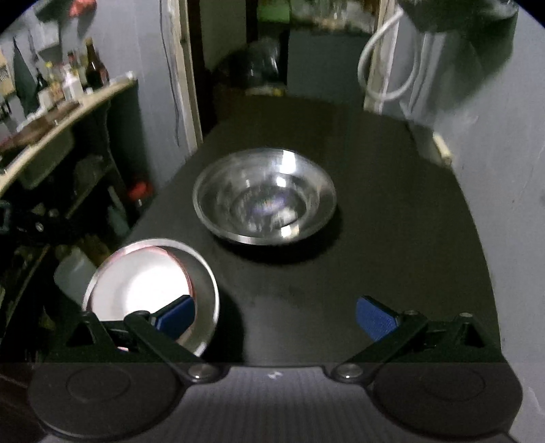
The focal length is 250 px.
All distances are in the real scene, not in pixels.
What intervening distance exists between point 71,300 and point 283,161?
1.18m

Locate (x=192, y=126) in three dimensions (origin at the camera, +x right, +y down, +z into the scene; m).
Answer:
(-0.368, -0.482, 0.991)

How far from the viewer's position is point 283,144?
425 millimetres

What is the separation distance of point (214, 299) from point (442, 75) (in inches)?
26.70

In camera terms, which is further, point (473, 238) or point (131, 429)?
point (473, 238)

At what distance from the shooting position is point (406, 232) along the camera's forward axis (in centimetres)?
30.7

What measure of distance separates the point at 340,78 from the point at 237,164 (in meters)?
1.00

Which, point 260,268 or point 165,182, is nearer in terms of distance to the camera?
point 260,268

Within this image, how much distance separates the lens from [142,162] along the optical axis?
117.2 cm

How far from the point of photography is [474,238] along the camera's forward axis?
305mm

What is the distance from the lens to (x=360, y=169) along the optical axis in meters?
0.39

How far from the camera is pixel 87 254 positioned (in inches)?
37.67

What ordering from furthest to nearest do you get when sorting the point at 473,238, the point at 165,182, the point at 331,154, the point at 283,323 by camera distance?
the point at 165,182, the point at 331,154, the point at 473,238, the point at 283,323

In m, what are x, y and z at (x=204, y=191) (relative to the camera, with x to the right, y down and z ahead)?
(-0.091, -0.058, 0.309)

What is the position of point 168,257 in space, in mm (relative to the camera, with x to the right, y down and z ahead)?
(-87, 17, 191)

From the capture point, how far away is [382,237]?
302mm

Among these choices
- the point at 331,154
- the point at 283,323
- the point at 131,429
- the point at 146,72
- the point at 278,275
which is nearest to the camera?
the point at 131,429

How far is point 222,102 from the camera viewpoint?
1.68 metres

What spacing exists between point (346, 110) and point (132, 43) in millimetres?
902

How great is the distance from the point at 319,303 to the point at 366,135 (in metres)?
0.38

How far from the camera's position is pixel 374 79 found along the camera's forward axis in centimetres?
68.9

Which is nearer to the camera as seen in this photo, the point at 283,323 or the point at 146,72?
the point at 283,323

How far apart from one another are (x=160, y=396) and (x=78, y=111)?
1.03 m
